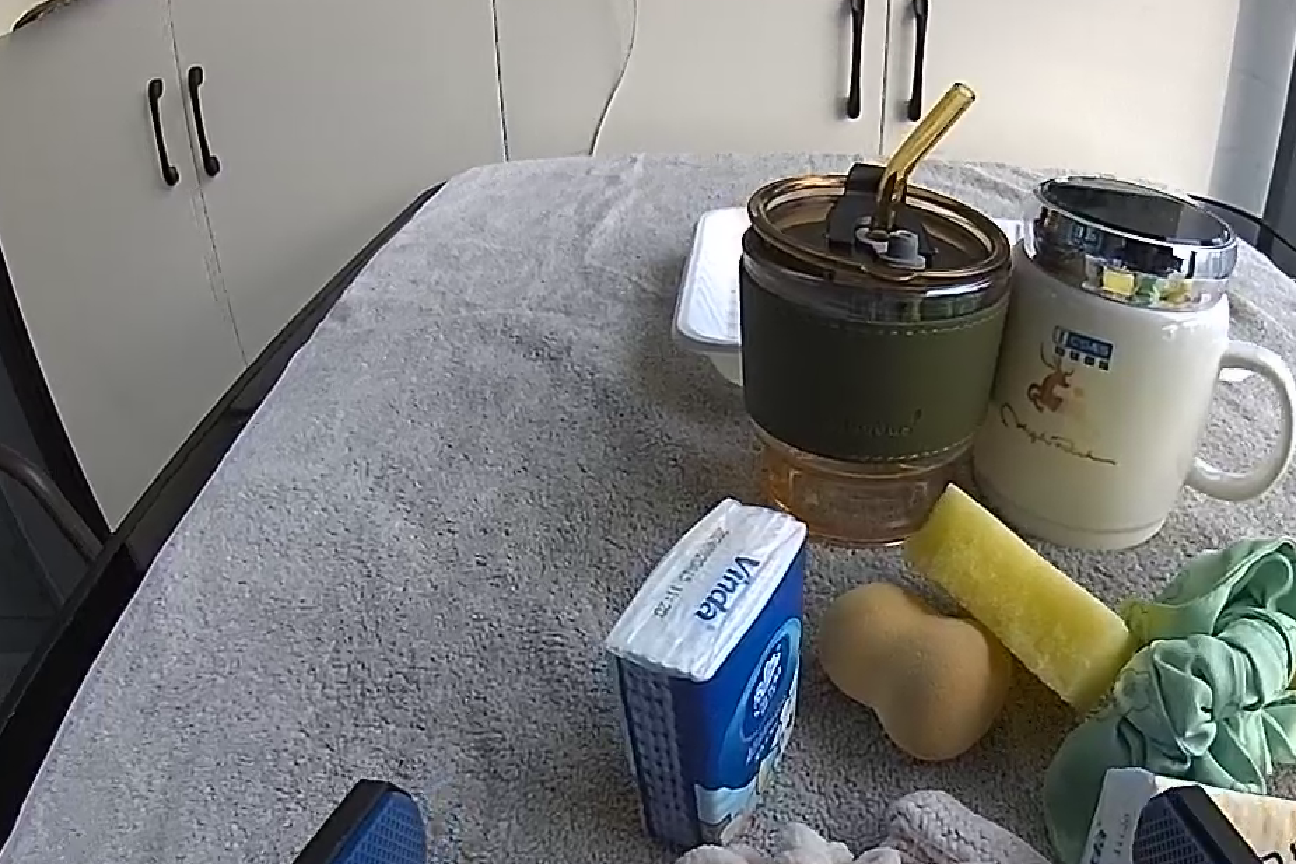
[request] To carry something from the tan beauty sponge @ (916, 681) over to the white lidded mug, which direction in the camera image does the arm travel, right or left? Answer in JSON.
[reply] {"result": "right"}
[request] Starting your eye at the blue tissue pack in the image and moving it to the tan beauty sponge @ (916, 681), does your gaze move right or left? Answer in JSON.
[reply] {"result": "right"}
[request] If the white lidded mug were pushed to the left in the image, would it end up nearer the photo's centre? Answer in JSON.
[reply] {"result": "yes"}
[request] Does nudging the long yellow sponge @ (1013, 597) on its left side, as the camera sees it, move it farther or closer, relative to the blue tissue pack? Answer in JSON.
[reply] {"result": "farther"}
